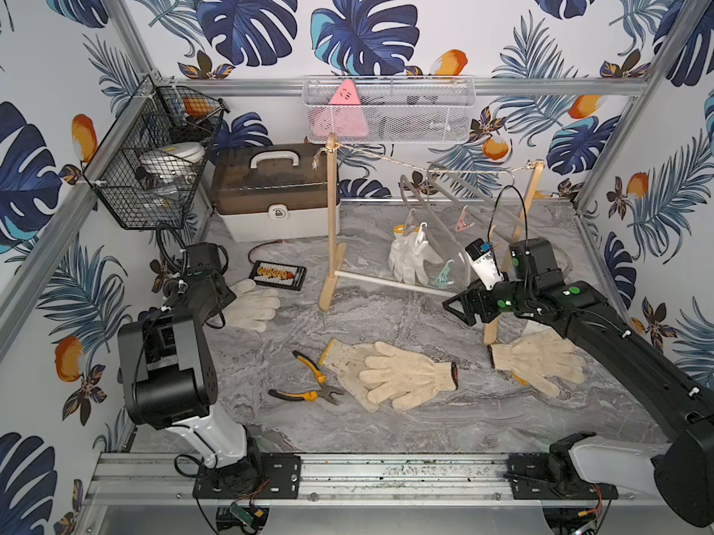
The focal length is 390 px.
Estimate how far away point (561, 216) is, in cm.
120.7
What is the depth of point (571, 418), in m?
0.839
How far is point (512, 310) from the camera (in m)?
0.698
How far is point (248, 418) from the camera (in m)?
0.836
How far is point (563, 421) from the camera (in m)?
0.831
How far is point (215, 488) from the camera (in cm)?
68.2
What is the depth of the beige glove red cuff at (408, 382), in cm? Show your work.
Actual span ≈ 12.8 cm
Edges: (400, 410), (416, 353)
Apparent span = sqrt((416 - 400)^2 + (410 - 353)^2) = 59 px
Distance from the camera = focal length * actual span / apparent span = 390 * 12.8 / 59 = 84.6 cm
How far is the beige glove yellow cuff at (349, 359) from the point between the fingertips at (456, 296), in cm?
29.4
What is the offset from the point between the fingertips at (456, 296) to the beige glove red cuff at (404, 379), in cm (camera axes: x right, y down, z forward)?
-10.4, 19.4, 5.9
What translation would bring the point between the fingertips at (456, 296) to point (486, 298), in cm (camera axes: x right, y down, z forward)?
3.5, -1.0, -9.9
